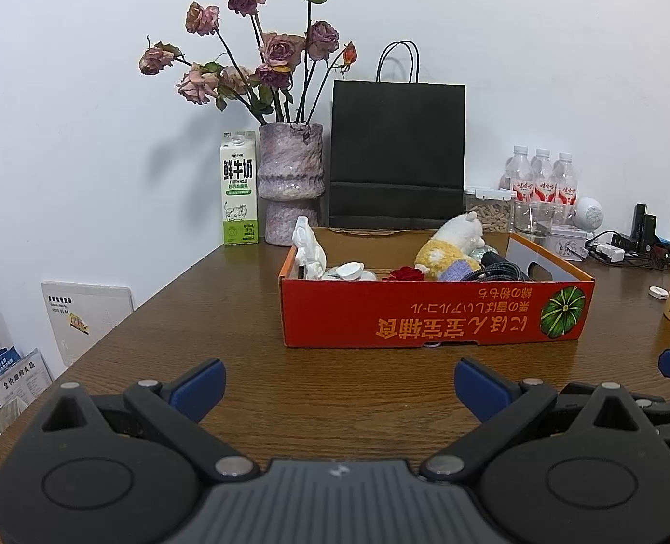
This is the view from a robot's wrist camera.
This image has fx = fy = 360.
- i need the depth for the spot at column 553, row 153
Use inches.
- 27.6 inches.
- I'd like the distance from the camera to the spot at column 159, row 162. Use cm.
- 78.6 centimeters.
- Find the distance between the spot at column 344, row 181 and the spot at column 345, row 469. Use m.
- 0.636 meters.
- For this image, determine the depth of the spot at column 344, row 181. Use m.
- 0.659 meters.
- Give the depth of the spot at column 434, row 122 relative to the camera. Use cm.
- 60.9 centimeters.
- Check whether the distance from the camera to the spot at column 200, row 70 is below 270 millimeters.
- No.
